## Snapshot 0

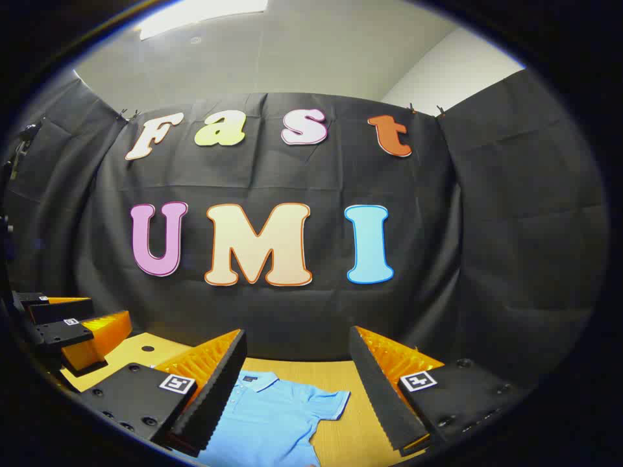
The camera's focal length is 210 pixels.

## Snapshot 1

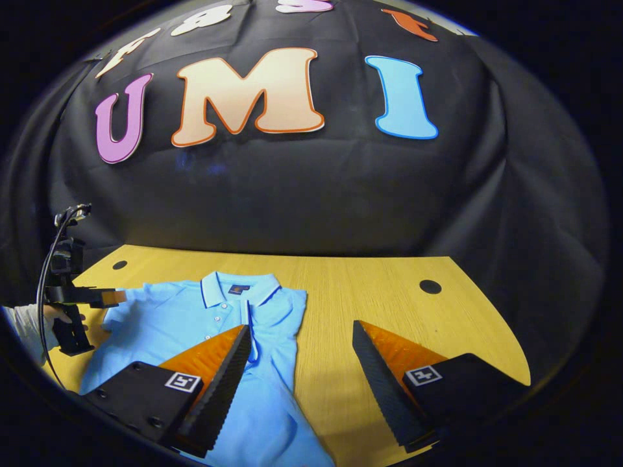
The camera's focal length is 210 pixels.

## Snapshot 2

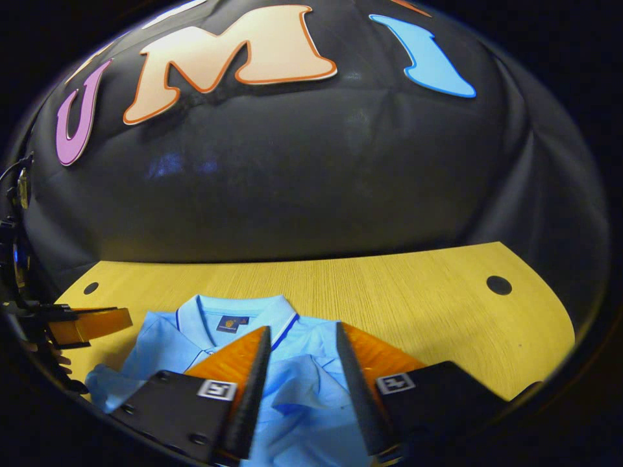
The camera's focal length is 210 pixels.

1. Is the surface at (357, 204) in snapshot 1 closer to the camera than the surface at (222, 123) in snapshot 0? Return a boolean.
true
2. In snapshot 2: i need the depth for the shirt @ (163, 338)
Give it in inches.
7.3
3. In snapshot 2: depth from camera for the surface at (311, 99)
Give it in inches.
9.0
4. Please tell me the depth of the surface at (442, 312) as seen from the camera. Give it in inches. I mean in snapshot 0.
26.8
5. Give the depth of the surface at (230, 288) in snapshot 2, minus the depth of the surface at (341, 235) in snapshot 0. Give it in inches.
-15.6
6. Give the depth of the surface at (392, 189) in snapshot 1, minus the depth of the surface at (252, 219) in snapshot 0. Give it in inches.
-8.9
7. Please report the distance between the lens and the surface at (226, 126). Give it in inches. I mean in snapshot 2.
9.3
